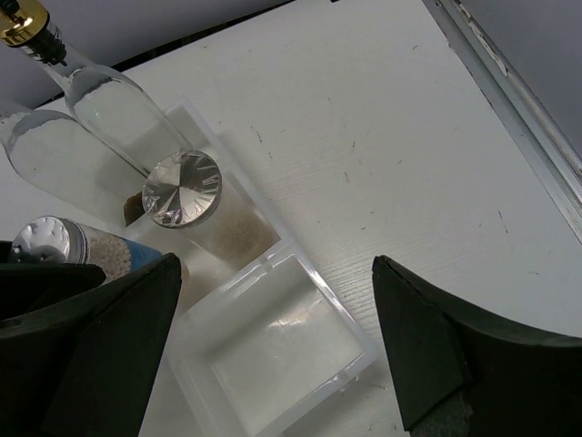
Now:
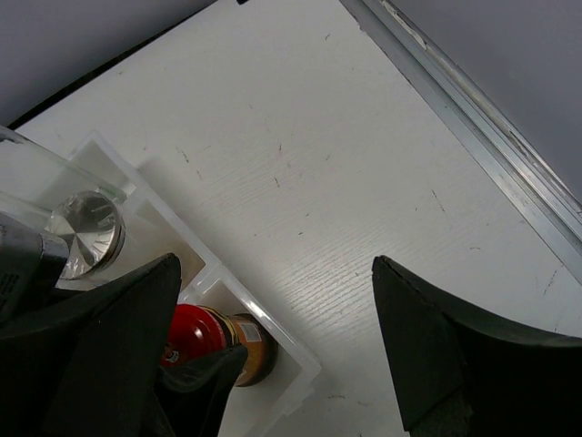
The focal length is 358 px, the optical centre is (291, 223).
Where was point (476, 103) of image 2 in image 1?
[551, 136]
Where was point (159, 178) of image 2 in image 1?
[230, 153]
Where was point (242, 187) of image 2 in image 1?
[311, 175]
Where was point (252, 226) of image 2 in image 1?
[316, 213]
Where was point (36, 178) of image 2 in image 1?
[143, 130]
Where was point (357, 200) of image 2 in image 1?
[423, 207]
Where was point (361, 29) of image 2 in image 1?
[449, 46]
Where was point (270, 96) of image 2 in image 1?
[350, 95]
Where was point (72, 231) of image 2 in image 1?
[176, 183]
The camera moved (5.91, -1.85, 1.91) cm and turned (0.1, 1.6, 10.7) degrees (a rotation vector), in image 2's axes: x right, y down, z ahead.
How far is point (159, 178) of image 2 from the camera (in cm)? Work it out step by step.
In image 1: (230, 153)
Lens distortion: small
Corrected for the turn = (230, 153) rotated by (-0.1, -1.6, -10.7) degrees = (208, 167)
Shift in x = 208 - 159 = 49 px
Pixels from centre = 208 - 291 = -83 px
Depth = (focal length × move right - pixels from centre × move ahead) / shift = (358 × 5.91 - (-83) × 1.91) / 49 = (2115.78 - (-158.53)) / 49 = 2274.31 / 49 = 46.4 cm
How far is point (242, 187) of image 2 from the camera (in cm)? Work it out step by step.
In image 1: (311, 175)
Lens distortion: small
Corrected for the turn = (311, 175) rotated by (-0.1, -1.6, -10.7) degrees = (292, 174)
Shift in x = 292 - 242 = 50 px
Pixels from centre = 292 - 291 = 1 px
Depth = (focal length × move right - pixels from centre × move ahead) / shift = (358 × 5.91 - 1 × 1.91) / 50 = (2115.78 - 1.91) / 50 = 2113.87 / 50 = 42.3 cm
